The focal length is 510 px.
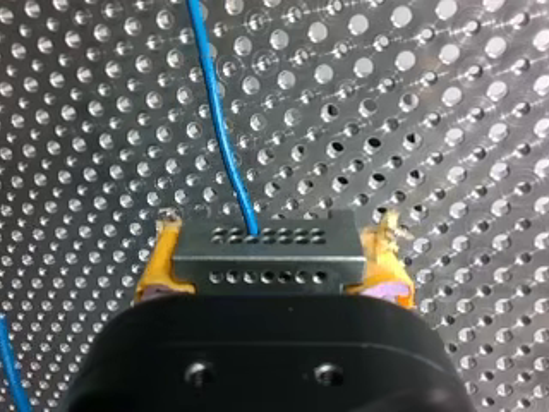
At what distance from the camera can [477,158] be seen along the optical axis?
26.0cm

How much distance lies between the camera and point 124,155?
320mm

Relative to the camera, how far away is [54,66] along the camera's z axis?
11.99 inches

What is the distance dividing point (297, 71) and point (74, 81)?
13.6 cm

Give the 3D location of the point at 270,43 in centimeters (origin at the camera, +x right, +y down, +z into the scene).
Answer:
(-0.2, -8.3, 26.4)

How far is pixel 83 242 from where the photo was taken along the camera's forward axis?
0.357 metres

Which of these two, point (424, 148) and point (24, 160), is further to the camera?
point (24, 160)

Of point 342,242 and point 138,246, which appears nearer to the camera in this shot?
point 342,242

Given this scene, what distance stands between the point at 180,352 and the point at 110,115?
25.8cm

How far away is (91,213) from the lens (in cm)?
34.6

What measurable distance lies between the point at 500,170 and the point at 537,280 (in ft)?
0.216

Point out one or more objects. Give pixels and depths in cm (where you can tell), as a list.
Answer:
- thin blue cable [220, 121]
- grey holey box connector [268, 246]: 11.5 cm

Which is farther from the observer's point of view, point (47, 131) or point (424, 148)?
point (47, 131)

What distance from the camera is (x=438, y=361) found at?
7.9 centimetres

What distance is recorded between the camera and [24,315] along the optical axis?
1.338 ft

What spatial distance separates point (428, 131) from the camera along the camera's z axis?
261 millimetres

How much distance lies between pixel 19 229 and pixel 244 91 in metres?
0.206

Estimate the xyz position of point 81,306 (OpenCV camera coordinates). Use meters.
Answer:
(-0.145, 0.076, 0.385)
